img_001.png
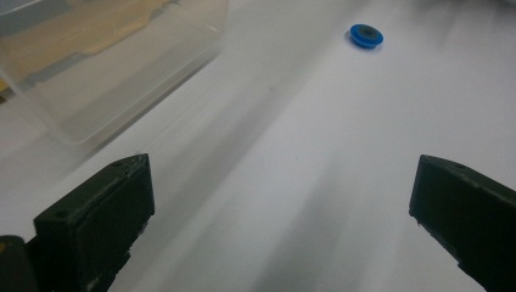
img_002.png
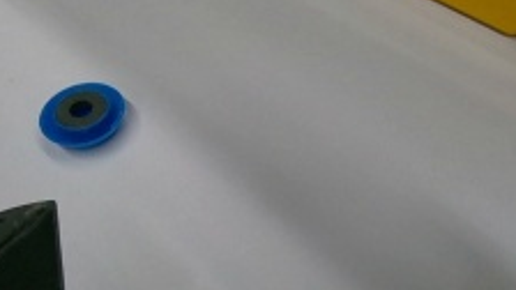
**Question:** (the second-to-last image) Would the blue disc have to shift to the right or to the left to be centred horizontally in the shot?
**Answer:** Left

